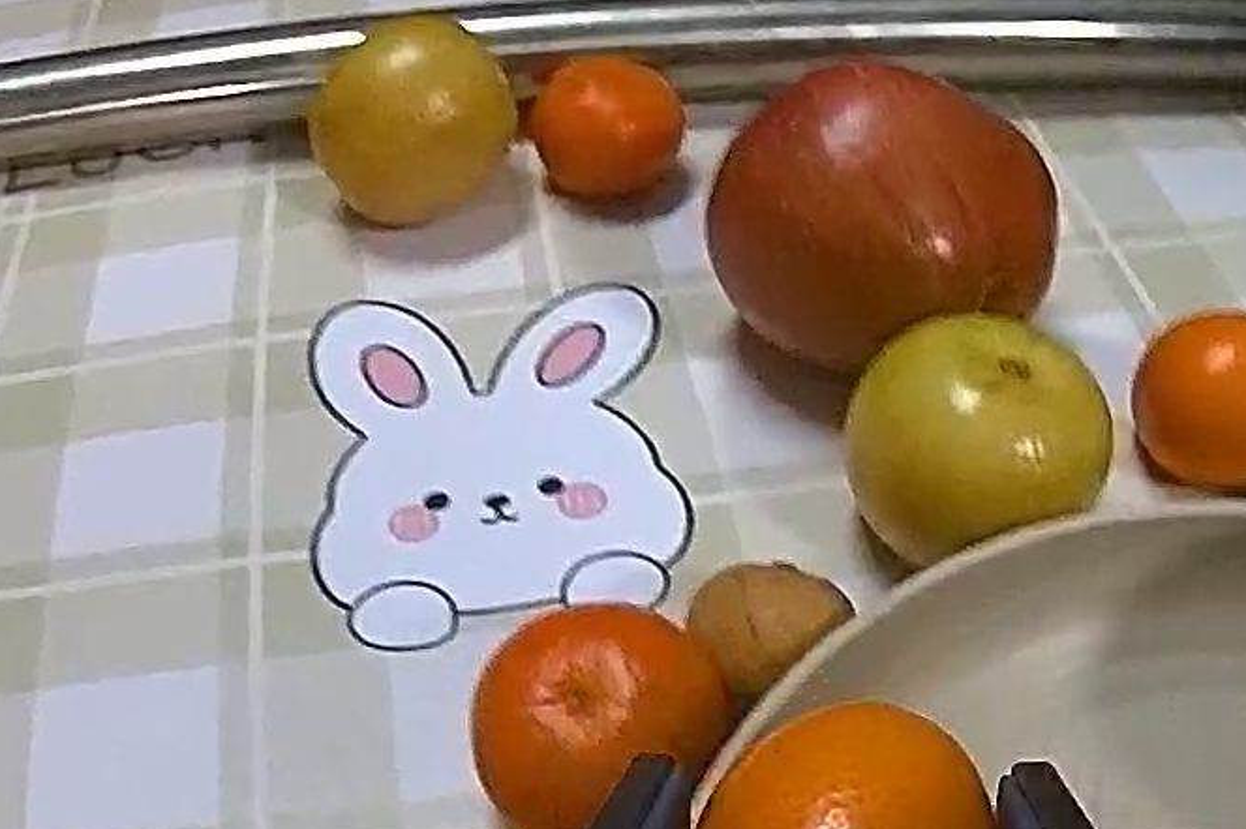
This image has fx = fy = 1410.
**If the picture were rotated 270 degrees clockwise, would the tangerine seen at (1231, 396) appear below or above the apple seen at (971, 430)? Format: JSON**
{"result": "above"}

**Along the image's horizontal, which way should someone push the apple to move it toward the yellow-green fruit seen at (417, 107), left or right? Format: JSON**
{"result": "left"}

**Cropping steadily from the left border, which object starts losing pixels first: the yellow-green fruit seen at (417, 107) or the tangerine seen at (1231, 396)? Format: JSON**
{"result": "the yellow-green fruit"}

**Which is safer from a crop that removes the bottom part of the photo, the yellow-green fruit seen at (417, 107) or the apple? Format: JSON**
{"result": "the yellow-green fruit"}

